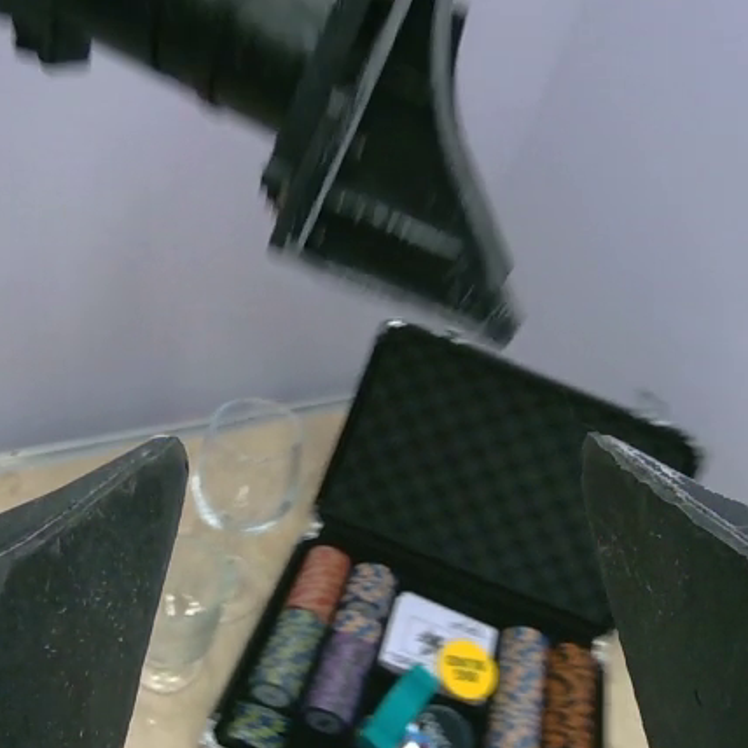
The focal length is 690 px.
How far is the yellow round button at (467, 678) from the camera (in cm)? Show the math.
Physical size ~ 5.0 cm
Endpoints: (467, 640), (467, 701)
Size in pixels = 701 - 640 = 61 px
Depth = focal length * physical size / size in pixels = 690 * 5.0 / 61 = 56.6 cm
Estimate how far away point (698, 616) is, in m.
0.09
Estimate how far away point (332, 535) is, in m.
0.63
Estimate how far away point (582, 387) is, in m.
0.75
